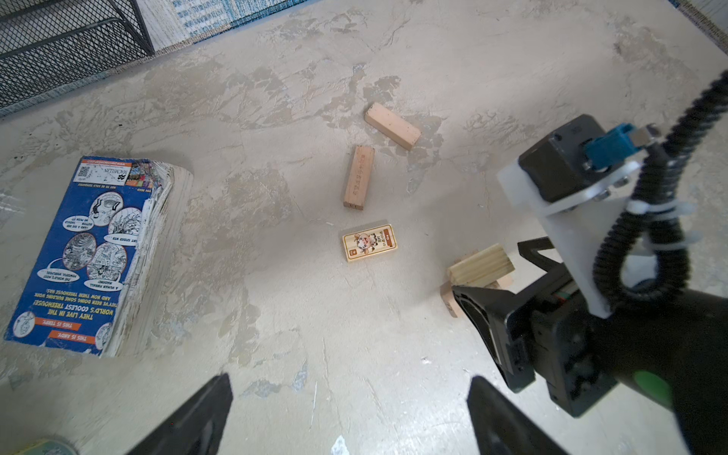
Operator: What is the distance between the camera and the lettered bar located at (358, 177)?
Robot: 31.4 cm.
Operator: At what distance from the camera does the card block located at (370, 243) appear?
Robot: 29.2 cm.
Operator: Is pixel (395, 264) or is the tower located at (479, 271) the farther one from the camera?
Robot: Pixel (395, 264).
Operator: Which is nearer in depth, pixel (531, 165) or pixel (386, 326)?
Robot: Pixel (531, 165).
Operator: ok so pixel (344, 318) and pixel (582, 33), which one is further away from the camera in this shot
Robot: Pixel (582, 33).
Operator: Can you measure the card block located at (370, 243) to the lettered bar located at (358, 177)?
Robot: 7.8 cm.
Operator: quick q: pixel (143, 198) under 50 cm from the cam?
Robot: Yep.
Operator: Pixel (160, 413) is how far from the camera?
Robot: 26.0 cm.
